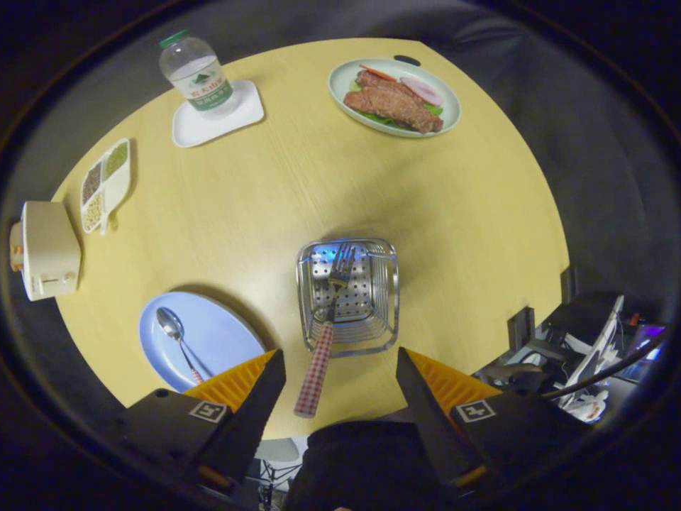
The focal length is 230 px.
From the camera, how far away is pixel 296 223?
0.905ft

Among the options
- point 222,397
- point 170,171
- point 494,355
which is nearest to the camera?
point 222,397

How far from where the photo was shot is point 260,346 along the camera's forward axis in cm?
23.9

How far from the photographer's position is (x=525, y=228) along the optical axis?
11.60 inches

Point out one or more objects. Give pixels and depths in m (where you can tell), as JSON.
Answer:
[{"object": "white toaster", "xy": [47, 250]}, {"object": "blue plate", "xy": [223, 333], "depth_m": 0.257}, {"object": "fork", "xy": [323, 333]}, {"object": "spoon", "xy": [176, 337], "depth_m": 0.243}, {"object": "wire cutlery holder", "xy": [384, 298]}, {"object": "round wooden table", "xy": [286, 184], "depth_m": 0.272}]

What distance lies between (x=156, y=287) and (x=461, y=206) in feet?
1.492

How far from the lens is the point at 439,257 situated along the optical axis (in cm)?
29.2

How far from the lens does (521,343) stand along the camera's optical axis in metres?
0.282

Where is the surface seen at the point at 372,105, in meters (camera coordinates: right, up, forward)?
(0.040, 0.230, 0.247)

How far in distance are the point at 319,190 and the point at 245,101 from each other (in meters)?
0.209

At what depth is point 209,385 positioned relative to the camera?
0.087m

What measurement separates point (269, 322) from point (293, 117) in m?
0.320

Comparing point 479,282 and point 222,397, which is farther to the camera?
point 479,282

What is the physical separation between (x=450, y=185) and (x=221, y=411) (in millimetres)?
359

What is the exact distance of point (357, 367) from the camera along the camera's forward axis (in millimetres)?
288

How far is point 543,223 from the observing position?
294 mm

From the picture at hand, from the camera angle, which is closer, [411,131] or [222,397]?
[222,397]

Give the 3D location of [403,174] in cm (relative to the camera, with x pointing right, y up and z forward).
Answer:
(8.4, 12.6, 28.8)
